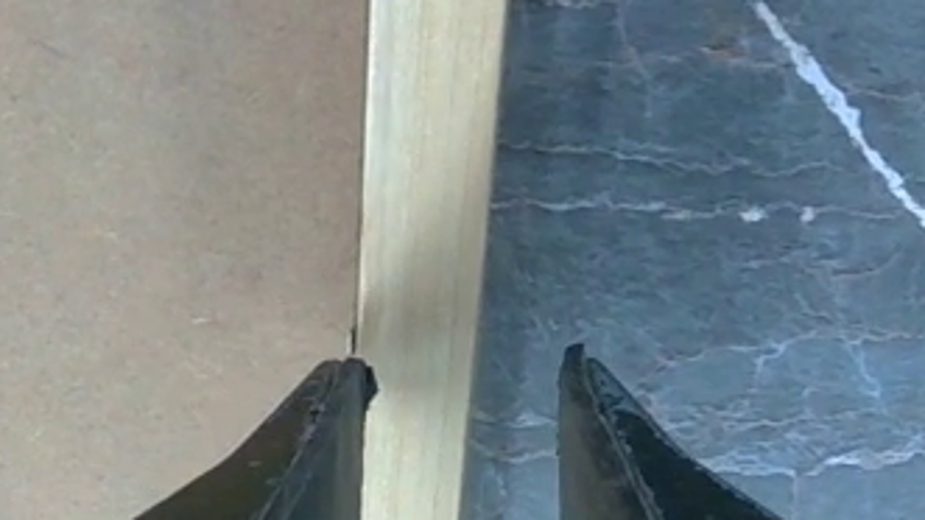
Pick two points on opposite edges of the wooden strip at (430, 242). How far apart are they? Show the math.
Real size ≈ 1.6 cm
Endpoints: (361, 239), (483, 245)
Size in pixels = sqrt((483 - 361)^2 + (245 - 239)^2) = 122 px
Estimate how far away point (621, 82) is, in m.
0.153
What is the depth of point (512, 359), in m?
0.173
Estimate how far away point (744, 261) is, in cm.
16.3
